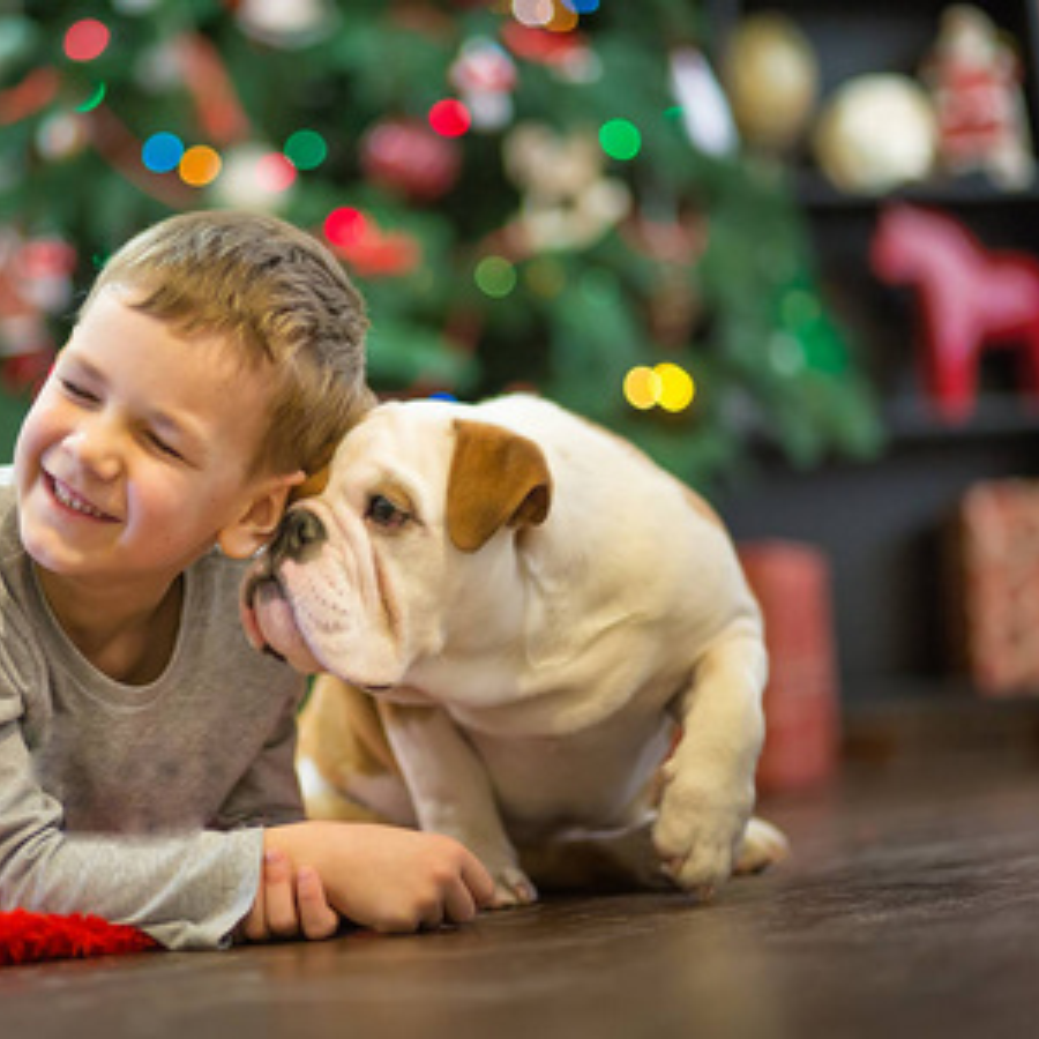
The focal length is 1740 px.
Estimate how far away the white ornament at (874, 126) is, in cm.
343.8
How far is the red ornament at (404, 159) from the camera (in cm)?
246.9
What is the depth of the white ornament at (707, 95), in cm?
306.6
